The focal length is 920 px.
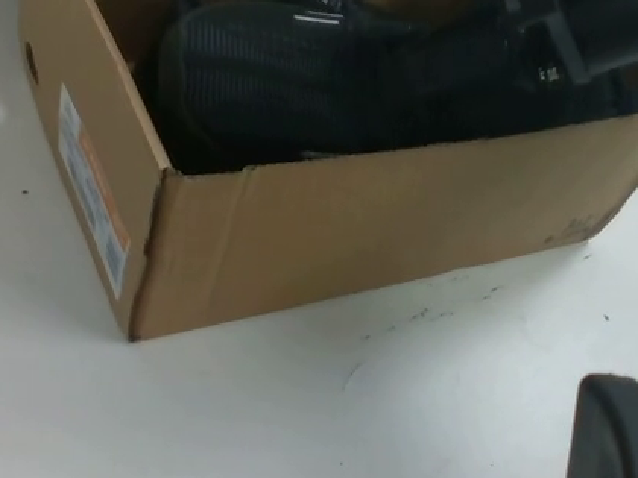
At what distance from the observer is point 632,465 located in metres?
0.088

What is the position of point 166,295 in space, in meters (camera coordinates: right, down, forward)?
(-0.072, 0.027, 0.433)

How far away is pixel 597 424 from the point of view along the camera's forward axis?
105 millimetres

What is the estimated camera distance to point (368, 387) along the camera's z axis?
48.2 cm

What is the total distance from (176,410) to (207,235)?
0.094 m

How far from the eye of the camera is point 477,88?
1.547ft

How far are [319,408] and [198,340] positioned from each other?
0.235ft

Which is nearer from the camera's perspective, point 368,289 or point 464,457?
point 464,457

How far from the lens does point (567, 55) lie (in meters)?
0.431

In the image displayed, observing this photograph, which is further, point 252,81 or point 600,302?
point 600,302

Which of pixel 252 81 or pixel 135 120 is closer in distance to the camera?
pixel 135 120

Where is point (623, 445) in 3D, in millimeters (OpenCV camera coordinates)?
(30, 21, 92)

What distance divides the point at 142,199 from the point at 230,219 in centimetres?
3.9

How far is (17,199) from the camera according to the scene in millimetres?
499

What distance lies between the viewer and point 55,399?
42.9 centimetres

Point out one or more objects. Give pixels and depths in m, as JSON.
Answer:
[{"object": "shoe", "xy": [277, 69], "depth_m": 0.461}, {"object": "orange-and-white sticker", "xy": [90, 184], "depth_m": 0.460}]

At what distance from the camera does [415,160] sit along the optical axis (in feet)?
1.421

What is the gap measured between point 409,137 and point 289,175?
112 millimetres
